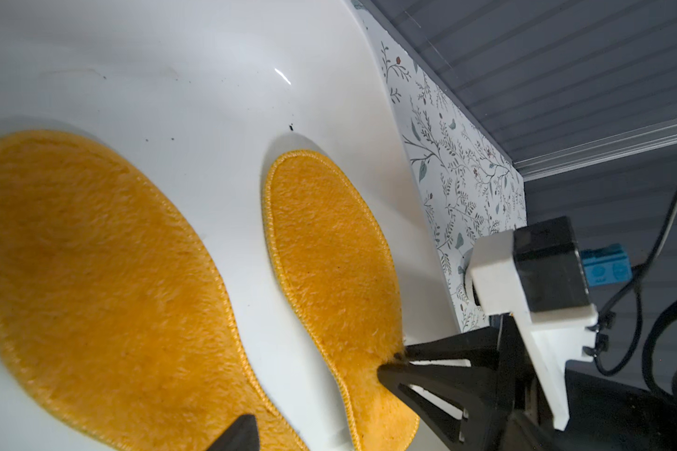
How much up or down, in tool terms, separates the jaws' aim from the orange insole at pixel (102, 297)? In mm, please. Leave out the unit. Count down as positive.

-12

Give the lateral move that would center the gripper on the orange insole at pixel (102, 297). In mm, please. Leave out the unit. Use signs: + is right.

-117

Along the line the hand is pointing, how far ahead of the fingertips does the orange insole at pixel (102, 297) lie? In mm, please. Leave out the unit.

48

